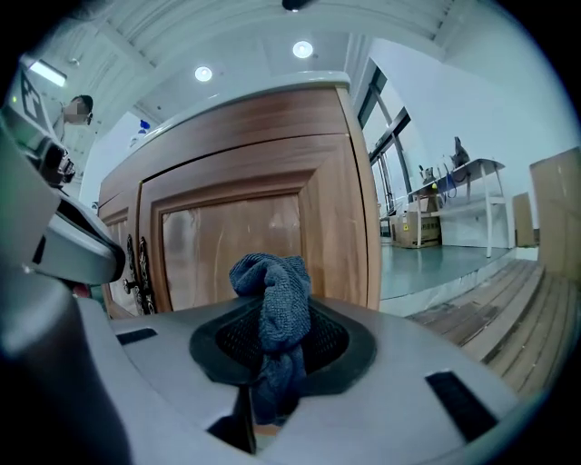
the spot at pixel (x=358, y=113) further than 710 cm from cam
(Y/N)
N

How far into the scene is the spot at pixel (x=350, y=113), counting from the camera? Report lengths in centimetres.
10.5 cm

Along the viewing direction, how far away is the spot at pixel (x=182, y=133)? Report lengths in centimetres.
13.0 cm

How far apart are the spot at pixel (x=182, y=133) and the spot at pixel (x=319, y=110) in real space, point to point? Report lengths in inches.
6.7 in

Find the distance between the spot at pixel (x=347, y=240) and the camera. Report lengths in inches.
3.9 in

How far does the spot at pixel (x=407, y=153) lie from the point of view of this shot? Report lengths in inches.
86.7 in

